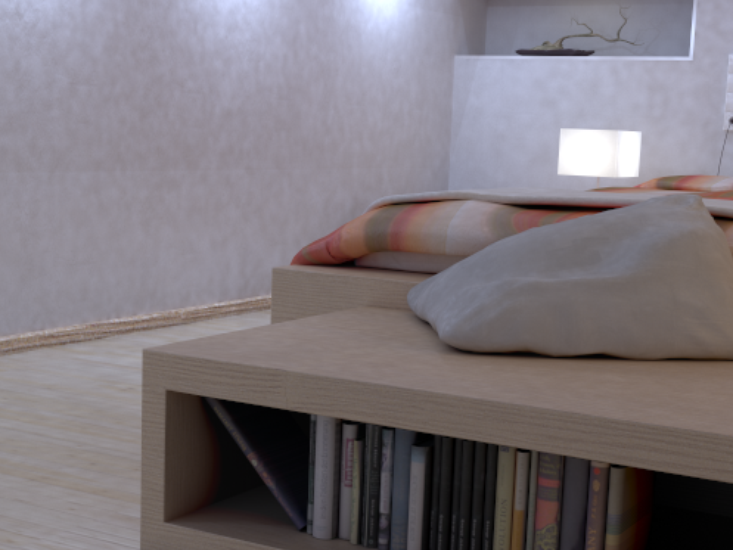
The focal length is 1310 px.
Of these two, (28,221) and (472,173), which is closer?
(28,221)

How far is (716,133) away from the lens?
5.09 meters

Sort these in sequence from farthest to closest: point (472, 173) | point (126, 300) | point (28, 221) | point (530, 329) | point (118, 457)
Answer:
point (472, 173), point (126, 300), point (28, 221), point (118, 457), point (530, 329)

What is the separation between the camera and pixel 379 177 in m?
5.15

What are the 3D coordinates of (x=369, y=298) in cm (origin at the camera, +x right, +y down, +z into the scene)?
(1, 4, 241)

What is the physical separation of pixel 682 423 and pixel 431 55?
408 centimetres

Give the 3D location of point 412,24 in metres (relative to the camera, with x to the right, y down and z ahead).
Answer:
(0.18, -1.00, 5.27)

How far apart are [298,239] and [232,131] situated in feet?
1.83

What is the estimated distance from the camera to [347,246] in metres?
2.52

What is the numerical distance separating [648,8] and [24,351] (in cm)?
317

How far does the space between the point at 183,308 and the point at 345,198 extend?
1042mm

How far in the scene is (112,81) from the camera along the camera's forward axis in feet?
12.4

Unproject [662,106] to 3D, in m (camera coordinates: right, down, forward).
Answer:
(1.17, -0.66, 5.19)

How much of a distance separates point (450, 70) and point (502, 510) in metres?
4.09

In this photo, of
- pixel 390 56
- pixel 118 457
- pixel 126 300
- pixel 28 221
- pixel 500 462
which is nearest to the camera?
pixel 500 462

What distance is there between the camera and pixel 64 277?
12.0ft

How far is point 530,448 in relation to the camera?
1.57 meters

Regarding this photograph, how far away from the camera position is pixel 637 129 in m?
5.25

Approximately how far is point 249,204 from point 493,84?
1.57 m

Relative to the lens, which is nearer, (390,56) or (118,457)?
(118,457)

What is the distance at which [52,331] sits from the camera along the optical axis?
3.61m

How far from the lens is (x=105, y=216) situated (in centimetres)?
378

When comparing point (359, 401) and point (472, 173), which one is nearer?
point (359, 401)
